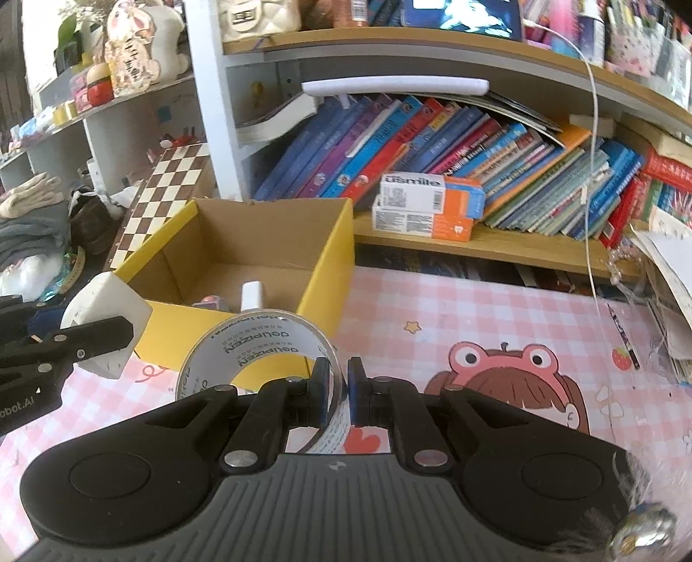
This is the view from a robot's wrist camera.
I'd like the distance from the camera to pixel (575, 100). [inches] 16.1 in
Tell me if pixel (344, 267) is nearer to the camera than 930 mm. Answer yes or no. Yes
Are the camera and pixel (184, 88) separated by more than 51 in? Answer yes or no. No
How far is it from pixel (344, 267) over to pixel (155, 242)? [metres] 0.243 m
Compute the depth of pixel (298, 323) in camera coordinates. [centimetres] 14.5 cm
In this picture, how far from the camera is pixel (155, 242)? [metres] 0.366 m
